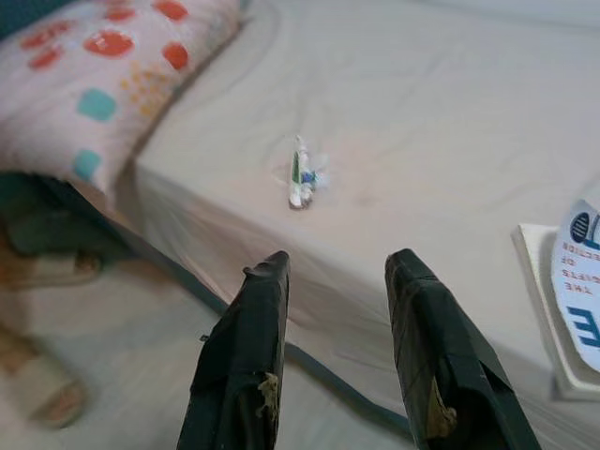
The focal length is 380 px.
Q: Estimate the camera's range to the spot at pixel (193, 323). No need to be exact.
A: 895 mm
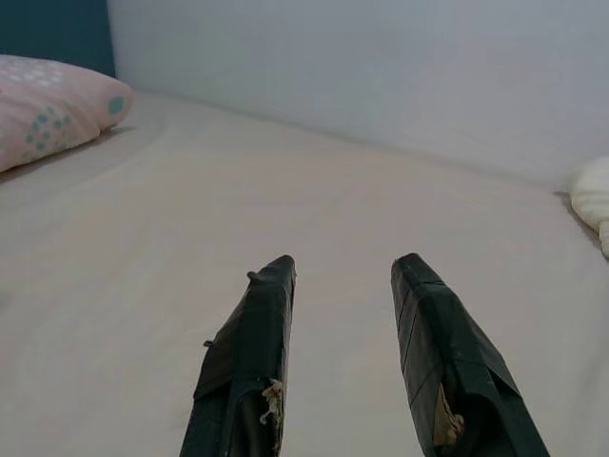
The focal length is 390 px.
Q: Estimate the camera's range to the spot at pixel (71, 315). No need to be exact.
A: 324 mm
